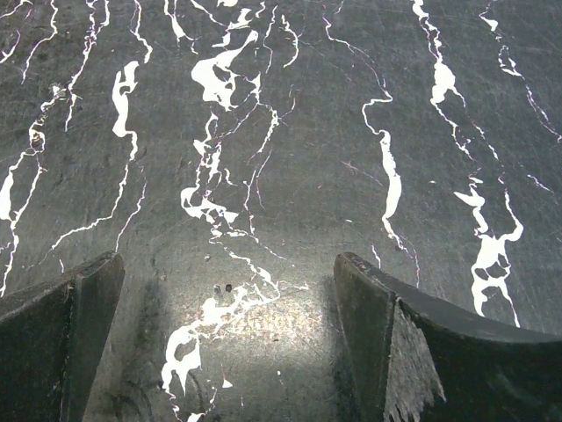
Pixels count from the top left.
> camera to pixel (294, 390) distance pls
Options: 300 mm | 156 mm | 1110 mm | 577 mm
156 mm
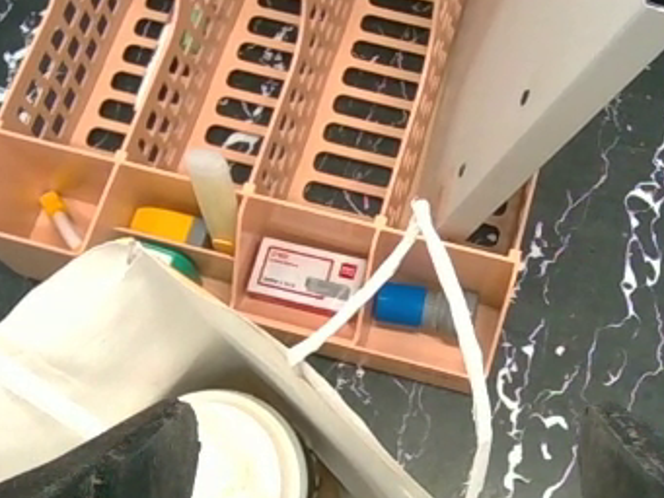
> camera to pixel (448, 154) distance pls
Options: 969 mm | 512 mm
512 mm
